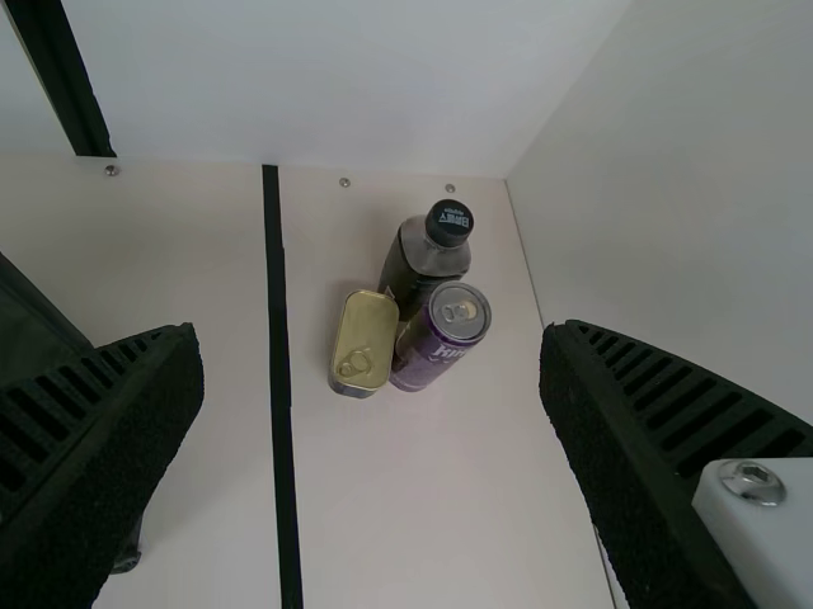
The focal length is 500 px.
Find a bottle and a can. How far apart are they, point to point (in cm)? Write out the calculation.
Bottle: at (430, 254), depth ≈ 44.6 cm
Can: at (452, 322), depth ≈ 40.0 cm
Offset in the image plane ≈ 6.1 cm
Depth offset = 44.6 - 40.0 = 4.6 cm
Straight-line distance = √(offset in the image plane² + depth offset²) = √(6.1² + 4.6²) = 7.6 cm
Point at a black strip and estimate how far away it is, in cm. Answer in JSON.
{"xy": [41, 24], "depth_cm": 40.7}
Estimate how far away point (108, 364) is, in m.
0.090
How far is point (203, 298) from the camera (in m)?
0.508
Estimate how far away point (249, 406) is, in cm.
47.6
